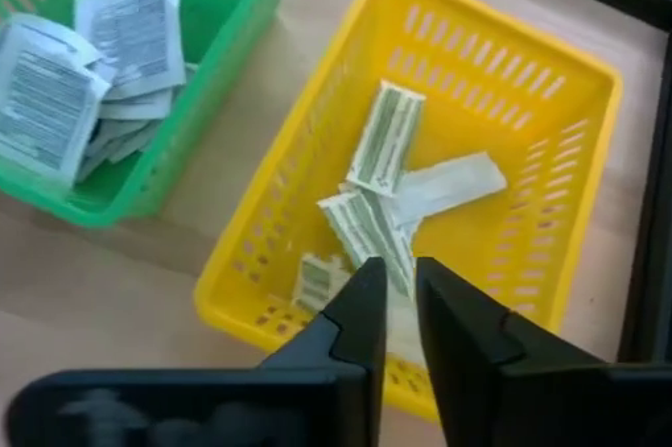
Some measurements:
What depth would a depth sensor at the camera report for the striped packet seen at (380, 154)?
20 centimetres
